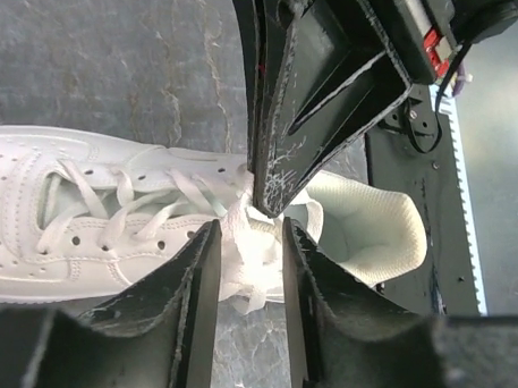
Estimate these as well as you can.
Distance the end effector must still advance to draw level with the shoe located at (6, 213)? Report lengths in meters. roughly 0.032 meters
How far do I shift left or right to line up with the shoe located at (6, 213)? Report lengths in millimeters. left by 110 millimeters
